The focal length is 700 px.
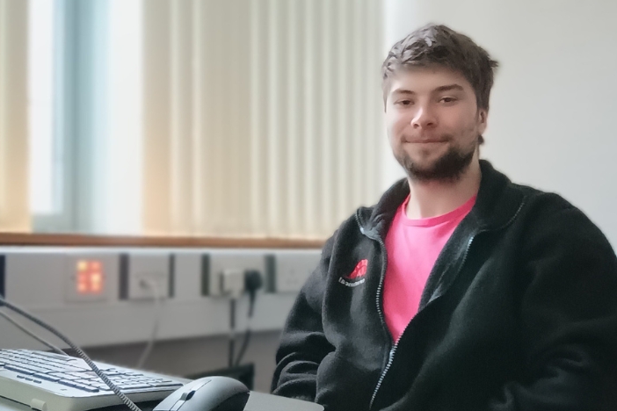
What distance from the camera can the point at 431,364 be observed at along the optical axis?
0.87 metres

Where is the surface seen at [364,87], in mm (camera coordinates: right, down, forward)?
(172, -364, 2163)

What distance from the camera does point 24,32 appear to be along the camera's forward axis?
1.50 meters

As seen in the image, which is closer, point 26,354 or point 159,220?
point 26,354

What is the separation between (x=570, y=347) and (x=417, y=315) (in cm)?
18

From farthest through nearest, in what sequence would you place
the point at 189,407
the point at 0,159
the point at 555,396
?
the point at 0,159 → the point at 555,396 → the point at 189,407

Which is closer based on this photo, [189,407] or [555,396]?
[189,407]

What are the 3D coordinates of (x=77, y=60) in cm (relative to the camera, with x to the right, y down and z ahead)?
(-56, -35, 168)

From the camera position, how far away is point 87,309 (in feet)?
4.75

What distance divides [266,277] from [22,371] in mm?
1038

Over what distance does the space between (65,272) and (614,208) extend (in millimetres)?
1173

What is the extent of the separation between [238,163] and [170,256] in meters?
0.35

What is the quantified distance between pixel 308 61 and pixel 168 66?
48 centimetres

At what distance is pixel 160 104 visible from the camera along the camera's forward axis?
65.9 inches

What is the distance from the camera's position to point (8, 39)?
1474mm

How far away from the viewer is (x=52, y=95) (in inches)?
63.8

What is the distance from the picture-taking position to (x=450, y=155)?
939mm

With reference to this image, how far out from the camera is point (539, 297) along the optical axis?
0.86 metres

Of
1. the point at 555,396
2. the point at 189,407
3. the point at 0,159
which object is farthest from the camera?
the point at 0,159

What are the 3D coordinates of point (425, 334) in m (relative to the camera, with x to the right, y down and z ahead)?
(0.15, 0.17, 0.91)

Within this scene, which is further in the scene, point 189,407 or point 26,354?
point 26,354

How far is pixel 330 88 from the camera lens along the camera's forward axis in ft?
6.82

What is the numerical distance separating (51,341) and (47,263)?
0.15 metres
